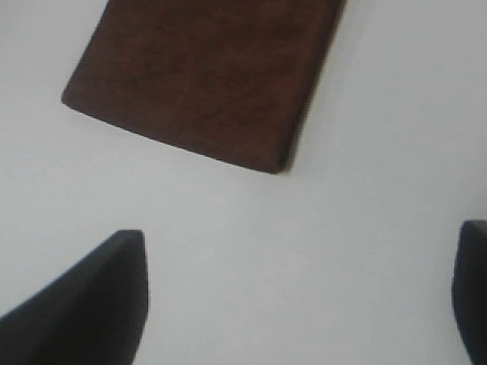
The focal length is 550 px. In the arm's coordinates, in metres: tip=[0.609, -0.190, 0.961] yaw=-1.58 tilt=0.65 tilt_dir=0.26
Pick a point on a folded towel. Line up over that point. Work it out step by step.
Folded towel: pixel (213, 42)
Spot straight below the gripper: (357, 267)
Gap right in the picture ≈ -0.087 m
Gap up in the picture ≈ 0.139 m
Picture right, in the arm's axes = (cos(yaw), sin(yaw)) = (cos(-1.58), sin(-1.58)) = (-0.009, -1.000)
Picture up, in the arm's axes = (-sin(yaw), cos(yaw)) = (1.000, -0.009)
Move = gap right * picture right + gap up * picture up = -0.087 * (-0.009, -1.000) + 0.139 * (1.000, -0.009) = (0.140, 0.086) m
Target = tip + move = (0.609, -0.190) + (0.140, 0.086) = (0.749, -0.104) m
Distance to move = sqrt(0.140^2 + 0.086^2) = 0.164 m
Lined up already (within 0.02 m)? 0.164 >= 0.02, so no
